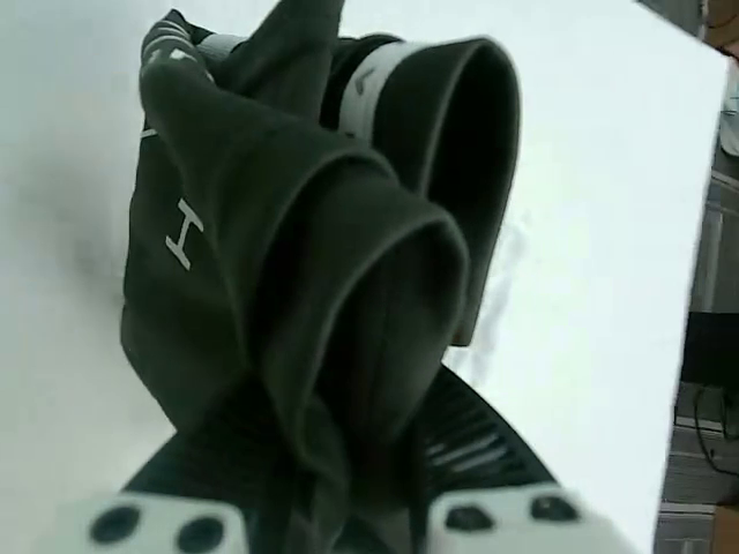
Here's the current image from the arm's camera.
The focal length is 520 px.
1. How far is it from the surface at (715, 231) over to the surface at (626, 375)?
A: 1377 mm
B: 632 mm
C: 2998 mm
A: 1377 mm
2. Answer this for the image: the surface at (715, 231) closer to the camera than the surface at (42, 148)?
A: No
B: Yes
A: No
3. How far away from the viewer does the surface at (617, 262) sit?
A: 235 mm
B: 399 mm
B: 399 mm
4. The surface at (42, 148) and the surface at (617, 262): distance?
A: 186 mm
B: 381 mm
B: 381 mm
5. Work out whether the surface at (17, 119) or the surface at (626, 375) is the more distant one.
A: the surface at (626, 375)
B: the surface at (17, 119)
A: the surface at (626, 375)
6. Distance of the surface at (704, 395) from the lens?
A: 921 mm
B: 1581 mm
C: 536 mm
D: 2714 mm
B: 1581 mm
